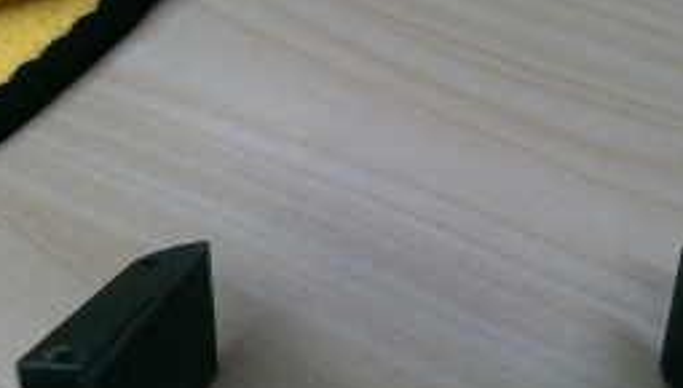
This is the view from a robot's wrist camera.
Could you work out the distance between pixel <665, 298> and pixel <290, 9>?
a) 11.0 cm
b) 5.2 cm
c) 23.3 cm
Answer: a
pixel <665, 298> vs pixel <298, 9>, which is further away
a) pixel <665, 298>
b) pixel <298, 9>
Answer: b
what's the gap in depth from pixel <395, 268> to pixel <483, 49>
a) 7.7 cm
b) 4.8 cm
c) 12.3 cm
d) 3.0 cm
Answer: d
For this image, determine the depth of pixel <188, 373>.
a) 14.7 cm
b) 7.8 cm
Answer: b
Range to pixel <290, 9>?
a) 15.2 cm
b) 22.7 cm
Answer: a
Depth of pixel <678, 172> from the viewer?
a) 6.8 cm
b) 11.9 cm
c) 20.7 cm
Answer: b
